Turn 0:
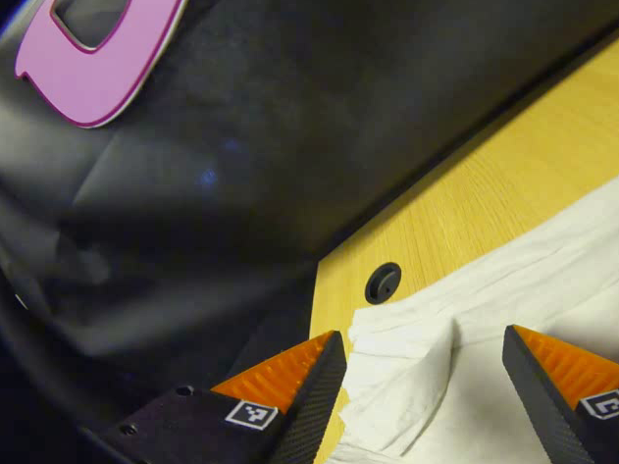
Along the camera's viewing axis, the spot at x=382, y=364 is 9.9 inches out.
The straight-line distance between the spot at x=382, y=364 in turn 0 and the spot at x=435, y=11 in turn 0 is 15.9 inches.
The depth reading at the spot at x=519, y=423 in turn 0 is 5.0 inches.
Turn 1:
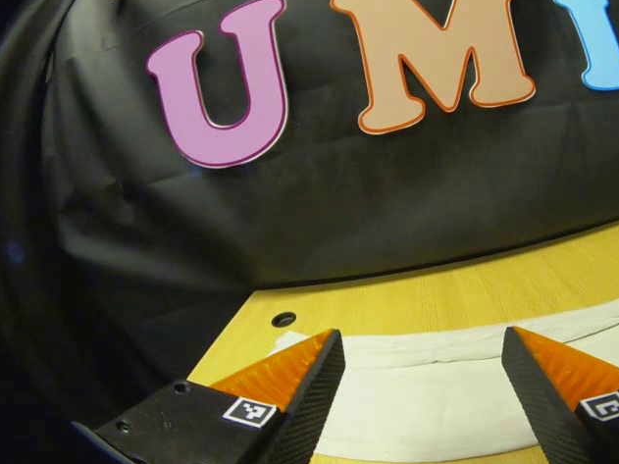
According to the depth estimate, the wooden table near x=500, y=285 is 19.1 inches from the camera.
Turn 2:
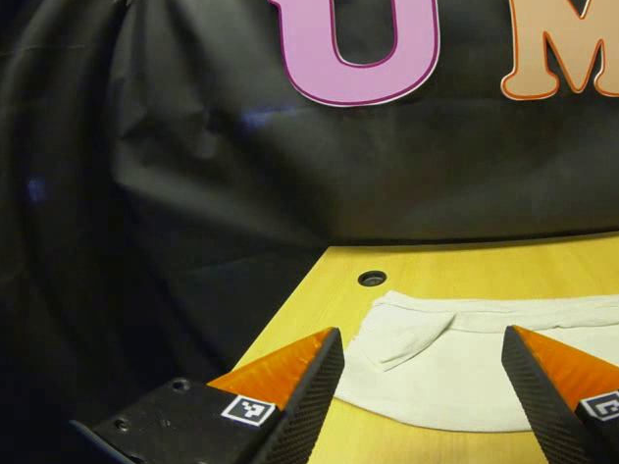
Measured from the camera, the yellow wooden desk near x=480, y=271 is 20.1 inches away.
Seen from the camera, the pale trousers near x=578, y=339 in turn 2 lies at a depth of 11.4 inches.
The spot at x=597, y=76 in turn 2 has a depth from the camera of 12.2 inches.
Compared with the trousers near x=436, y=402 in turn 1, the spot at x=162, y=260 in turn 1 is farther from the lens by 14.5 inches.
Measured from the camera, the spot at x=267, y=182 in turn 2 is 24.9 inches away.
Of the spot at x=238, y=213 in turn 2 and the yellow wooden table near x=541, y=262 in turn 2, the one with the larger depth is the spot at x=238, y=213 in turn 2.
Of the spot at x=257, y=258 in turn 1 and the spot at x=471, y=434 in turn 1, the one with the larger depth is the spot at x=257, y=258 in turn 1.
